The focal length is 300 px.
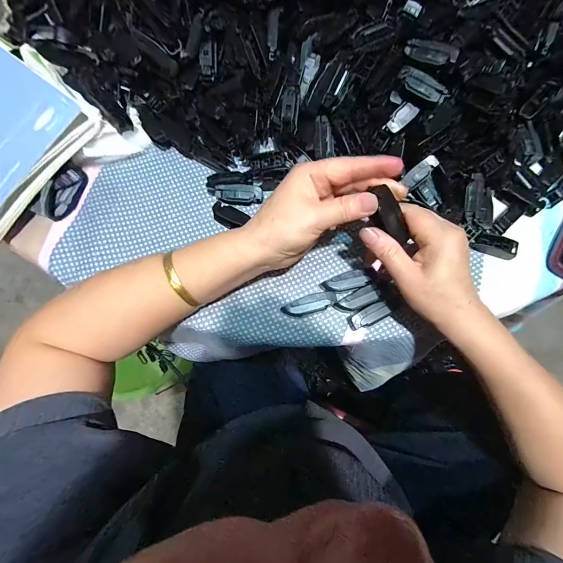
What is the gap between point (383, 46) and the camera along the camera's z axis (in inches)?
11.79

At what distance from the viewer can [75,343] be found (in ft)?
0.883

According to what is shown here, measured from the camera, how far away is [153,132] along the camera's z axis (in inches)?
14.36

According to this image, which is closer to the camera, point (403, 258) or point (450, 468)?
point (403, 258)

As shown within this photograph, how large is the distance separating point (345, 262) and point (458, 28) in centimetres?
24.3

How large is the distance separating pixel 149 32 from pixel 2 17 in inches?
7.56

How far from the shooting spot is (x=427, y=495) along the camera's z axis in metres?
0.314

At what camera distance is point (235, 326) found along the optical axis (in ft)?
1.014

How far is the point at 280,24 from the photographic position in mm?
327

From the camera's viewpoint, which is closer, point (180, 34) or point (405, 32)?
point (405, 32)

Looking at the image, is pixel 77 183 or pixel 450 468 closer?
pixel 450 468

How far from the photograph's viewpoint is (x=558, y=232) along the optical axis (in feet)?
1.017

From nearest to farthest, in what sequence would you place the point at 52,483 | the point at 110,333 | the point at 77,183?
the point at 52,483 → the point at 110,333 → the point at 77,183

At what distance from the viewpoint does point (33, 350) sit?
0.862ft

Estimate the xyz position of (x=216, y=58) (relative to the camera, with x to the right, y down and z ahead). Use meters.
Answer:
(-0.064, -0.229, 0.344)

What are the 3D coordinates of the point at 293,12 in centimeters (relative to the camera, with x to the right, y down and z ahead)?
(1.5, -26.6, 32.6)

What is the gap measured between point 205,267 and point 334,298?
12.3 cm

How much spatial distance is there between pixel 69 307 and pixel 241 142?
225mm

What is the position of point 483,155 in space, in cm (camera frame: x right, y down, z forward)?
(21.0, -12.8, 30.6)

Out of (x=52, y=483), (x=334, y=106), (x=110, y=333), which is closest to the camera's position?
(x=52, y=483)

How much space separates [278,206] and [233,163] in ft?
0.496

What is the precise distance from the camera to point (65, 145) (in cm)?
33.8

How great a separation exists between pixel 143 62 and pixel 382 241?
311 millimetres
